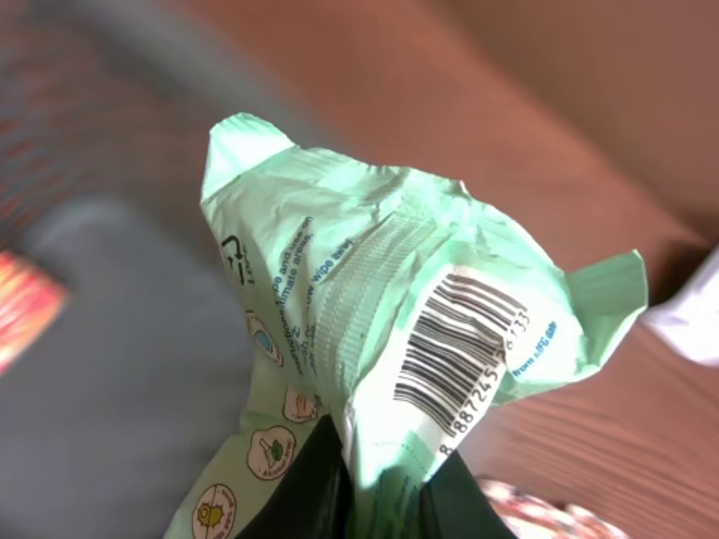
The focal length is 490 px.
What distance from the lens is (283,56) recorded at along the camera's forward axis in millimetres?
483

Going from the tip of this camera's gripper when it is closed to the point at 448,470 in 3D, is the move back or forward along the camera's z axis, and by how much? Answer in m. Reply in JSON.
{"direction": "back", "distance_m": 0.025}

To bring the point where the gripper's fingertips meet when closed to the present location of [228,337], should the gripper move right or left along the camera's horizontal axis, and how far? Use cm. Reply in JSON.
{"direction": "left", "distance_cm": 10.8}

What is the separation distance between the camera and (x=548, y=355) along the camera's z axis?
0.08m

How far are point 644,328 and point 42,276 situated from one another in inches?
22.81

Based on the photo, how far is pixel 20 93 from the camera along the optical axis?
16.48 inches

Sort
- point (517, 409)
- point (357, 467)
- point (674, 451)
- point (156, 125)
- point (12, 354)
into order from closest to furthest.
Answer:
1. point (357, 467)
2. point (12, 354)
3. point (156, 125)
4. point (517, 409)
5. point (674, 451)

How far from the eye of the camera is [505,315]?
75 mm

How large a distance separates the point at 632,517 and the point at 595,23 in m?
0.50

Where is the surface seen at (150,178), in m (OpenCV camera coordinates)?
(-0.182, -0.079, 0.432)

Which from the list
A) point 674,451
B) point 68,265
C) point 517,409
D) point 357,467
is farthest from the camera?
point 674,451

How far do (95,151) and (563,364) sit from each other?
1.472 ft

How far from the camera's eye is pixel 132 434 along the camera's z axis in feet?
1.22

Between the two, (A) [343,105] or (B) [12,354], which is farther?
(A) [343,105]

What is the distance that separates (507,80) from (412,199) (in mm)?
522

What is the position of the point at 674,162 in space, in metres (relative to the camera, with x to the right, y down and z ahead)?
(0.347, -0.118, 0.517)

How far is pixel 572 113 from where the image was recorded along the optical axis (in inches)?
21.62

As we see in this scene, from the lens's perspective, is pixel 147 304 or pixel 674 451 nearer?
pixel 147 304

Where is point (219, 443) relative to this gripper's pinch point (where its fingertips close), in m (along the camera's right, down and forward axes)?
(-0.112, 0.102, 0.287)

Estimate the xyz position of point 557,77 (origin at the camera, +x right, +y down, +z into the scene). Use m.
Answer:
(0.219, -0.212, 0.526)

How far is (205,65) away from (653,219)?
0.52 m

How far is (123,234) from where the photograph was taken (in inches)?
15.37

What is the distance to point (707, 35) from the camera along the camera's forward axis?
39.7 centimetres

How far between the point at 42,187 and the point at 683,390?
64.9 cm

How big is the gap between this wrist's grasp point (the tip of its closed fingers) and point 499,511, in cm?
43.4

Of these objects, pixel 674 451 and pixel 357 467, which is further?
pixel 674 451

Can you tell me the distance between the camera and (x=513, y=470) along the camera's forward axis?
0.47m
